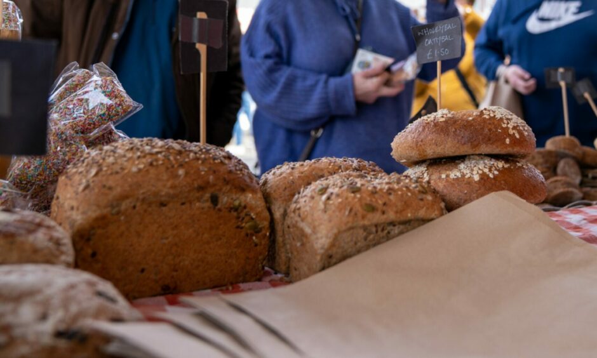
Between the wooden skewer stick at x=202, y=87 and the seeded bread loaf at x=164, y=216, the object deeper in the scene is the wooden skewer stick.
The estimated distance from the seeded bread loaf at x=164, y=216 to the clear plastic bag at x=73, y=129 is 148 millimeters.
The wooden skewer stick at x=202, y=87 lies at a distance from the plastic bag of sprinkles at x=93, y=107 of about 122 millimeters.
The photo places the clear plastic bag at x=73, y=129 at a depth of 804 millimeters.
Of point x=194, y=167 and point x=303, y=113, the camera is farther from point x=303, y=113.
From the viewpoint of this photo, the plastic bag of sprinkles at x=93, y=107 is 807 millimeters away.
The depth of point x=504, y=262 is 725 millimeters.
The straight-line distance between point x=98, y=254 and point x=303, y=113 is 614 millimeters.
